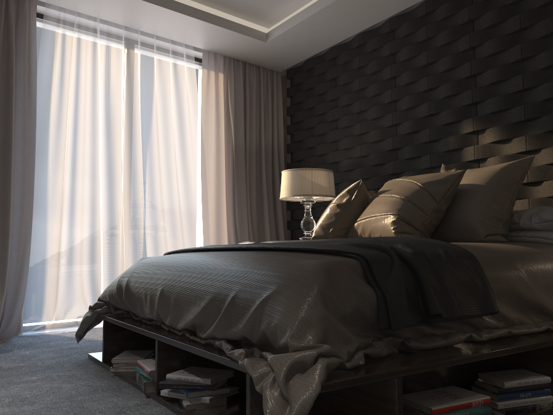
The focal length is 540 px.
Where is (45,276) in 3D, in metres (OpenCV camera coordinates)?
(-1.70, 0.51, 4.21)

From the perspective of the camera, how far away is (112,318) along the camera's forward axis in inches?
111

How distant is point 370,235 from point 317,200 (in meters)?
1.76

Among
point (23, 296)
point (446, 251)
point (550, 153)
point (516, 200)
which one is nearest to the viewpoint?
point (446, 251)

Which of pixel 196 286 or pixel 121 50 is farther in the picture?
pixel 121 50

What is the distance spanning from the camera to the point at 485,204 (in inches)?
108

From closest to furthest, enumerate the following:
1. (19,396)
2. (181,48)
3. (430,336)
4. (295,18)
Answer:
1. (430,336)
2. (19,396)
3. (295,18)
4. (181,48)

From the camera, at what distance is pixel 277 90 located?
229 inches

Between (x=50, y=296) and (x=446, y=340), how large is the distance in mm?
3308

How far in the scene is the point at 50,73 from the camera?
14.2 feet

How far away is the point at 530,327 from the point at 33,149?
360cm

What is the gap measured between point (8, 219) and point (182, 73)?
78.5 inches

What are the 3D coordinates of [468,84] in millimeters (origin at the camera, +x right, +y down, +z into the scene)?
(1351, -865, 3702)

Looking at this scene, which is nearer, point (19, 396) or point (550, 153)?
point (19, 396)

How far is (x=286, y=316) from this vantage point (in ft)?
5.07

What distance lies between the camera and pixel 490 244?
95.3 inches

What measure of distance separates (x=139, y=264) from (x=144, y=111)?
7.52 feet

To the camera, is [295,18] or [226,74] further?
[226,74]

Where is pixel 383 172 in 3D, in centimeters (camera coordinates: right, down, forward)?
(88, -29, 443)

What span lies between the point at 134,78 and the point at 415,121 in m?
2.41

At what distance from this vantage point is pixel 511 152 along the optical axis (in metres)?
3.38

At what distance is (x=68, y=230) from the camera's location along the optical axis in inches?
173

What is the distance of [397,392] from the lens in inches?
58.8
